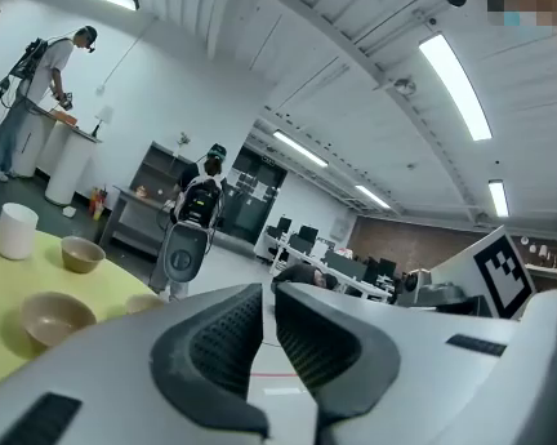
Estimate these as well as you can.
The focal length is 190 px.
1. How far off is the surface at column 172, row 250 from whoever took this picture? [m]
1.38
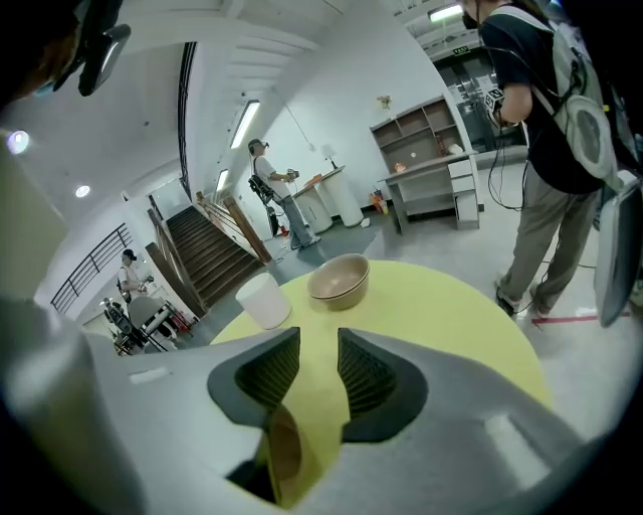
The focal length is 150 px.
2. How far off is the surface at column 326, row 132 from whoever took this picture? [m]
1.77
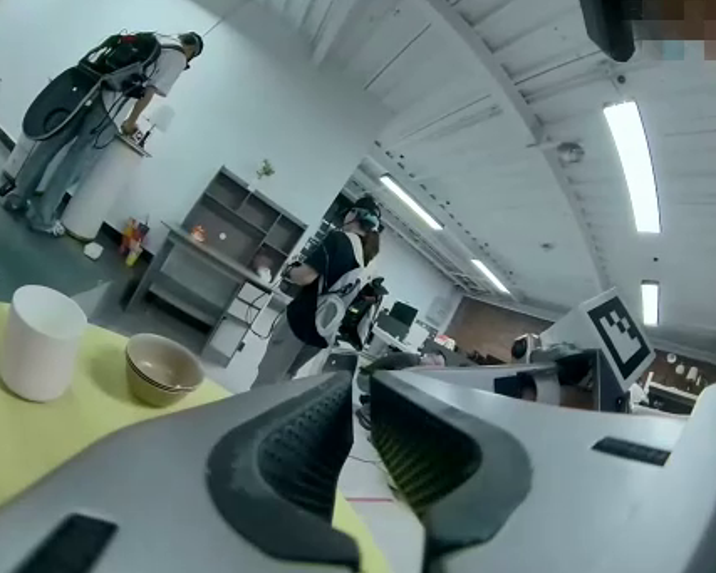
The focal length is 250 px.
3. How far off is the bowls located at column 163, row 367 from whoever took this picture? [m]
0.34
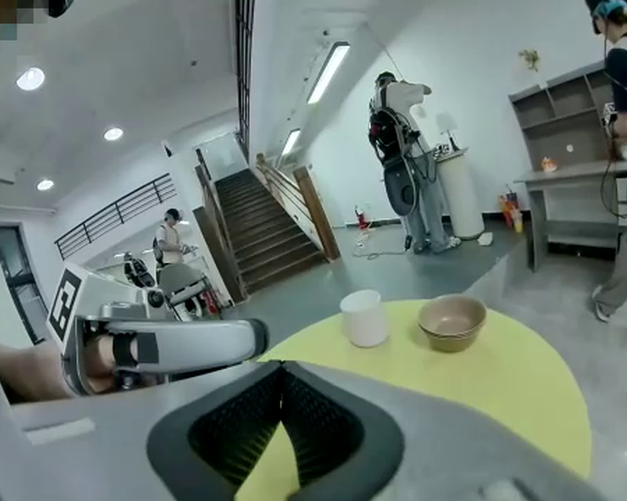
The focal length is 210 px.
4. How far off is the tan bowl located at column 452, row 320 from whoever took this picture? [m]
0.36
